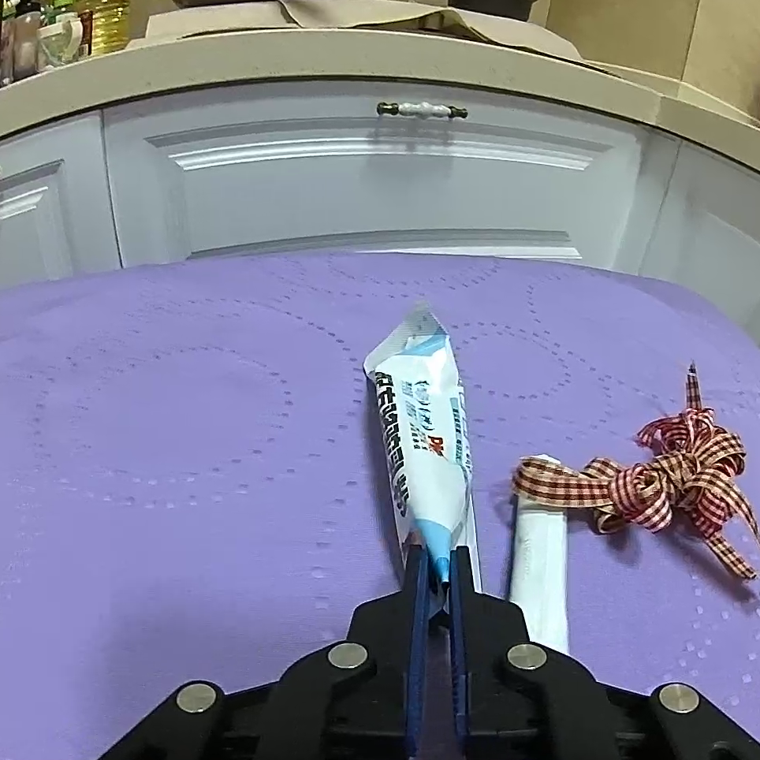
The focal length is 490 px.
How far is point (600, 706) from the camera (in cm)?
6.6
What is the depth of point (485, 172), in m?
0.615
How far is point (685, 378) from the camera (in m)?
0.256
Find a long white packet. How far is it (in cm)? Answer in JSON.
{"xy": [414, 375], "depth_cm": 17.4}
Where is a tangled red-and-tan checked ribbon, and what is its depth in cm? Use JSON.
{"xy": [694, 468], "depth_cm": 16.3}
